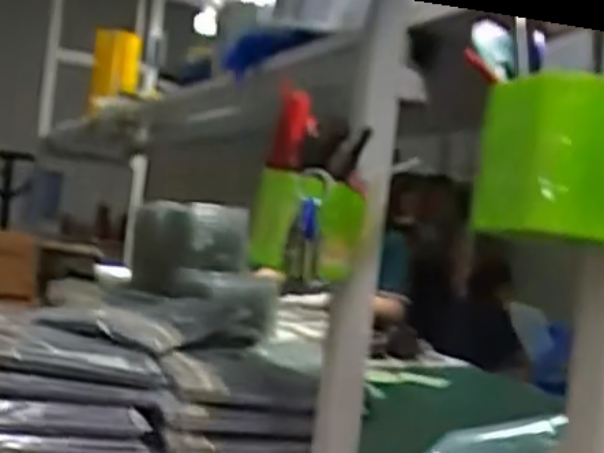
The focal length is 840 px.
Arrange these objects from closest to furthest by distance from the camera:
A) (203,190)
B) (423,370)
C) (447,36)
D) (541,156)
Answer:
1. (541,156)
2. (447,36)
3. (423,370)
4. (203,190)

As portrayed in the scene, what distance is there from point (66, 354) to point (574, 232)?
0.473 metres

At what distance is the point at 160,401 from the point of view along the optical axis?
0.731 metres

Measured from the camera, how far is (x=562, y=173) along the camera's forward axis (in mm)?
447

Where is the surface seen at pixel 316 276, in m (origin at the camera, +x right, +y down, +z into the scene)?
(0.013, 0.042, 0.702)

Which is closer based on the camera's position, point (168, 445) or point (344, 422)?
point (168, 445)

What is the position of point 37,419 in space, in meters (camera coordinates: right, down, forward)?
(-0.220, 0.160, 0.689)

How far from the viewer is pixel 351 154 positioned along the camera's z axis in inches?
28.72

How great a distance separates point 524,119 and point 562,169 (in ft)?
0.115

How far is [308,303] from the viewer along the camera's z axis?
8.894ft

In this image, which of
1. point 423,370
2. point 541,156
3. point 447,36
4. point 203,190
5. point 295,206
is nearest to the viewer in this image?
point 541,156

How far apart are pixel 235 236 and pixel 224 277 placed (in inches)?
5.53

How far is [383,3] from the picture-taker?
76.0cm

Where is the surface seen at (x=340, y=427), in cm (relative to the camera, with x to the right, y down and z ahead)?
(3.7, 19.5, 81.4)

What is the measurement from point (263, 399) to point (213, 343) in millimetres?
143

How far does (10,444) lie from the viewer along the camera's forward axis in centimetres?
67.5

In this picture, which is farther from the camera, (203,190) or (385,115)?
(203,190)

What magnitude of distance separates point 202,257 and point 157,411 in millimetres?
1926

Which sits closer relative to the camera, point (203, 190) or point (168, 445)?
point (168, 445)

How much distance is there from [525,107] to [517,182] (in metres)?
0.040

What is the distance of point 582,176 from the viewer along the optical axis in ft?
1.451

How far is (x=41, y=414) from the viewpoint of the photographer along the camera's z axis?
2.267 ft

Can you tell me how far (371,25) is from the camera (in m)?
0.777
